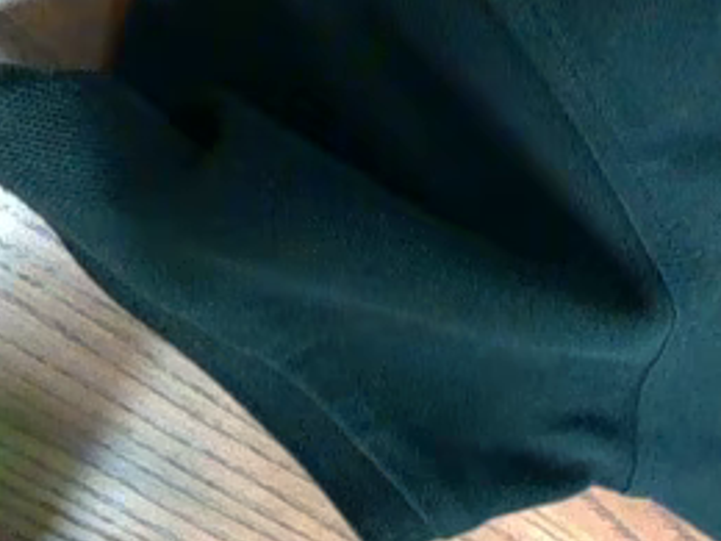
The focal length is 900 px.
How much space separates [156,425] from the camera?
20.2 cm

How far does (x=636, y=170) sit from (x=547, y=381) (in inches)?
2.11

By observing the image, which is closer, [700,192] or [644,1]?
[644,1]

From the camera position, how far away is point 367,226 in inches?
7.00

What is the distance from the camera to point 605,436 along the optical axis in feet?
0.756

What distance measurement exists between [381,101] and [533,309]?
2.20 inches

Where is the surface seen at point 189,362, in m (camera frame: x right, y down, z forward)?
(-0.038, 0.020, 0.196)

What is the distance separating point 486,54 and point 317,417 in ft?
0.285

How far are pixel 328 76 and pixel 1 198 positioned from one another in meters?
0.067

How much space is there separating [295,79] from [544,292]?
0.070 meters

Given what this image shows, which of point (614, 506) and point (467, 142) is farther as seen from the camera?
point (614, 506)

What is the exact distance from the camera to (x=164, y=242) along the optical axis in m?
0.162

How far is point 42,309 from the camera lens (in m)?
0.183

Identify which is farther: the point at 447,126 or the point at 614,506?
the point at 614,506

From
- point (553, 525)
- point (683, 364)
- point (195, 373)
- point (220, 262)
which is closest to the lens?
point (220, 262)

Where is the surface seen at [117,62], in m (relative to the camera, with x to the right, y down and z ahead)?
(-0.044, -0.038, 0.163)

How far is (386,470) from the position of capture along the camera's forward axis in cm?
21.2

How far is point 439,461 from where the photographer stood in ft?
0.710

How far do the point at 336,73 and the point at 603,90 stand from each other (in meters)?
0.054

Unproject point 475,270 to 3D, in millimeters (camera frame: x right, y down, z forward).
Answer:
(24, 0, 190)

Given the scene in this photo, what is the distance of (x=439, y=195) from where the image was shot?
18.9 centimetres

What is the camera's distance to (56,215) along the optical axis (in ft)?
0.510

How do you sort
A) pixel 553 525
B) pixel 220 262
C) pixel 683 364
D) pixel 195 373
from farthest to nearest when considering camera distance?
pixel 553 525 → pixel 683 364 → pixel 195 373 → pixel 220 262
